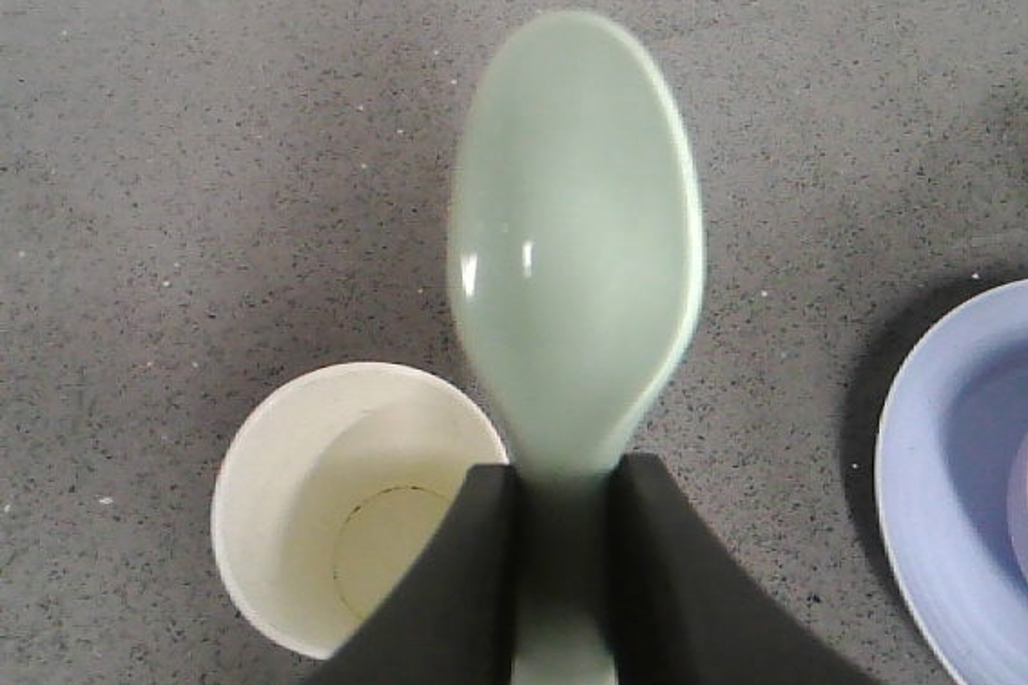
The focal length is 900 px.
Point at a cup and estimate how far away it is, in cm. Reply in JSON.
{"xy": [339, 477], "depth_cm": 34.8}
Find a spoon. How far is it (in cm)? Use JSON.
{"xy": [573, 241], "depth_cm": 11.8}
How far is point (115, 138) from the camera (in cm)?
45.7
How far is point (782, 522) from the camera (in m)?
0.397
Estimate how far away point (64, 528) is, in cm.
38.0
